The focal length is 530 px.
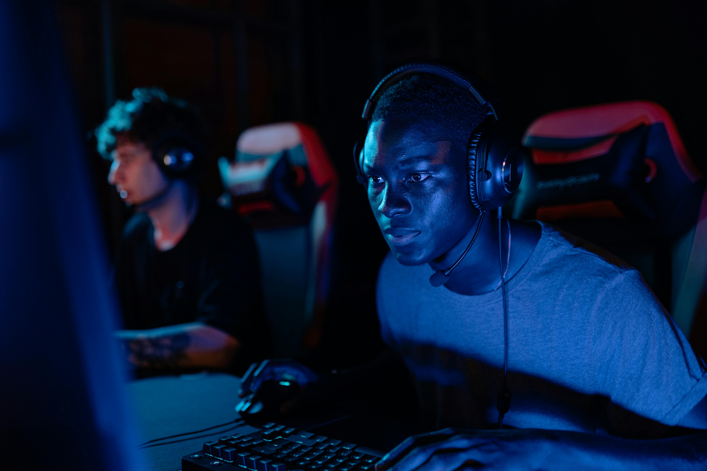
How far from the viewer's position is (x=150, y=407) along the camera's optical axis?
2.93 feet

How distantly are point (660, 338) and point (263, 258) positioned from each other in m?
1.29

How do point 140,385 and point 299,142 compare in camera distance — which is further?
point 299,142

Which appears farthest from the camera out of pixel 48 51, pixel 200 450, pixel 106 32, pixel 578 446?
pixel 106 32

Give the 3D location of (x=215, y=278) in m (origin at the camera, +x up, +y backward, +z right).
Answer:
(-0.12, -1.49, -0.39)

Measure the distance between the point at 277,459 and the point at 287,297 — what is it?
3.58 ft

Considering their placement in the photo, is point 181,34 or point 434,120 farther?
point 181,34

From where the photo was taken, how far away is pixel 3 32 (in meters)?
1.63

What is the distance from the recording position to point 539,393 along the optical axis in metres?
0.78

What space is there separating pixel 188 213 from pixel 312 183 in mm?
406

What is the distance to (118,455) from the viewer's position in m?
0.68

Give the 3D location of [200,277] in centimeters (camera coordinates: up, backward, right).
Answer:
(-12, -153, -44)

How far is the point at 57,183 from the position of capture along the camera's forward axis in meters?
1.53

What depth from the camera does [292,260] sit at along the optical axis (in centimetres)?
167

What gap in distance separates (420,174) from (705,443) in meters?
0.45

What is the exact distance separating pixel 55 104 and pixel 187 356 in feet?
3.73

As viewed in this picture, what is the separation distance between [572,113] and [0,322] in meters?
1.27

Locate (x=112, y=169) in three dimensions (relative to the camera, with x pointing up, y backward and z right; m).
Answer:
(0.20, -1.57, -0.71)

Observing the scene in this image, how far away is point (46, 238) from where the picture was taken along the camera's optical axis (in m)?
1.38

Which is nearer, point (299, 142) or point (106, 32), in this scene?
point (299, 142)

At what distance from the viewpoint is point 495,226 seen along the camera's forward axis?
0.83m

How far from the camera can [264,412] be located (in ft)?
2.66

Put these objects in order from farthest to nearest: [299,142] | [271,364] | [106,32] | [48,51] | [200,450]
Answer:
[106,32], [48,51], [299,142], [271,364], [200,450]
